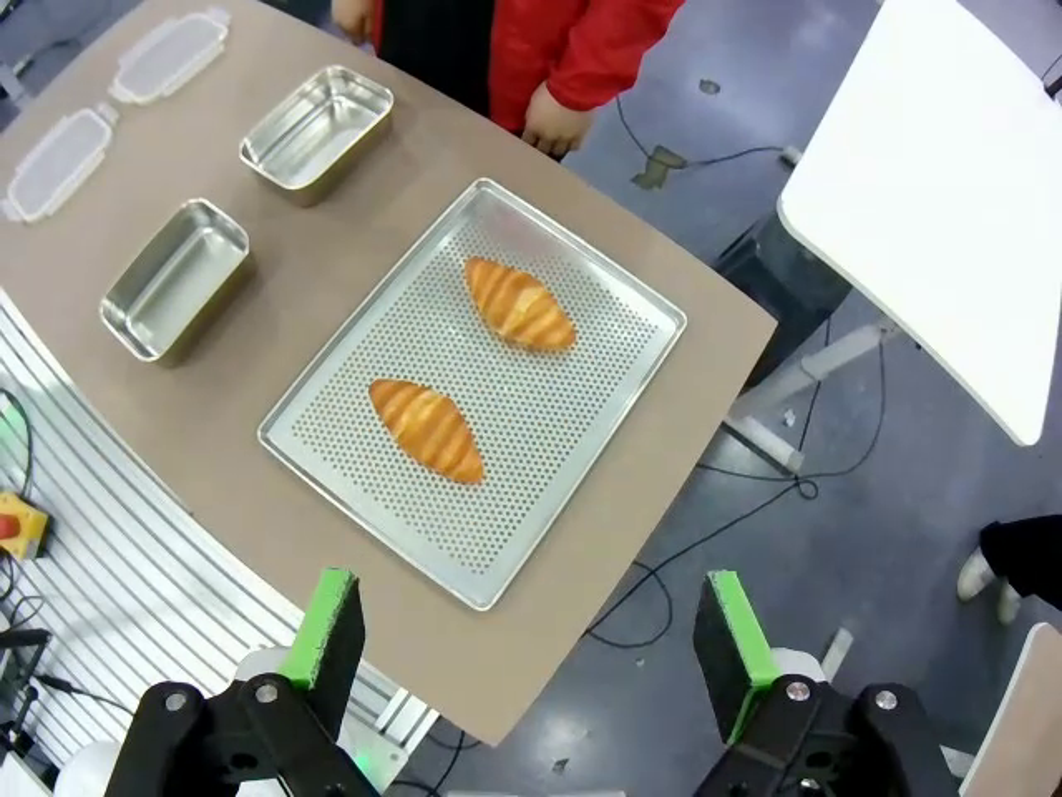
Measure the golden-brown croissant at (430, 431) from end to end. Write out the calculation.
True size ≈ 12.5 cm
Endpoints: (397, 380), (465, 483)
Size in the image = sqrt((465 - 397)^2 + (483 - 380)^2) = 123 px
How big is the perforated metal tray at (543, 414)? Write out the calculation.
True size ≈ 40.7 cm
Endpoints: (367, 528), (577, 237)
Size in the image = sqrt((577 - 367)^2 + (528 - 237)^2) = 359 px
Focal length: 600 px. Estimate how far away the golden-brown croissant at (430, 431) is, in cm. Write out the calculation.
Depth = focal length * true size / size in the image = 600 * 12.5 / 123 = 61.0 cm
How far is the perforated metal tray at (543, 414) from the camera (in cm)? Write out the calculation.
Depth = focal length * true size / size in the image = 600 * 40.7 / 359 = 68.0 cm
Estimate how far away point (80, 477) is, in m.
0.688
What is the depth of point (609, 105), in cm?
188.8
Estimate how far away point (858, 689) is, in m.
1.506
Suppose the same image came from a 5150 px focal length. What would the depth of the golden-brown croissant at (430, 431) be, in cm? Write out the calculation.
Depth = focal length * true size / size in the image = 5150 * 12.5 / 123 = 523.4 cm
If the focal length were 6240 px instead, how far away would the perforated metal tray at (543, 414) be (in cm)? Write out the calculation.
Depth = focal length * true size / size in the image = 6240 * 40.7 / 359 = 707.4 cm
